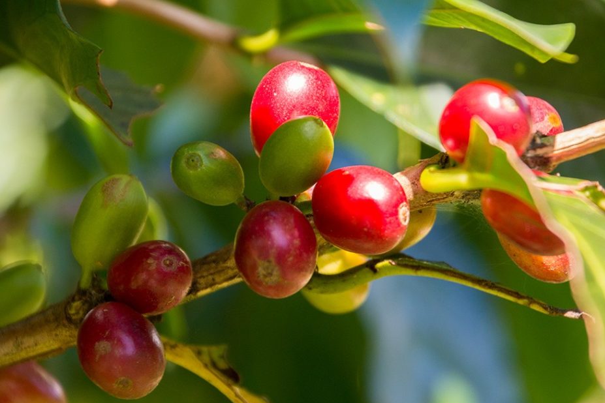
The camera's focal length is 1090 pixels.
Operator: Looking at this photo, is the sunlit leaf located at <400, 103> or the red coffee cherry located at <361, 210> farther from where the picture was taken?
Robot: the sunlit leaf
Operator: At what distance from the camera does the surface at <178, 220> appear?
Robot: 0.284 m
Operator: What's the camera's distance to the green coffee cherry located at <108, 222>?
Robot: 0.162 m
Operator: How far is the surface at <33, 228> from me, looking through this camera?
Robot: 0.275 m
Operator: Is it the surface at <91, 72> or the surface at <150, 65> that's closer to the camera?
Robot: the surface at <91, 72>
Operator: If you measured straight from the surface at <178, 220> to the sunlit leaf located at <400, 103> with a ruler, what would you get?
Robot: 0.087 m
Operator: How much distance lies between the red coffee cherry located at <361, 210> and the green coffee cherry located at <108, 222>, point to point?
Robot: 0.042 m
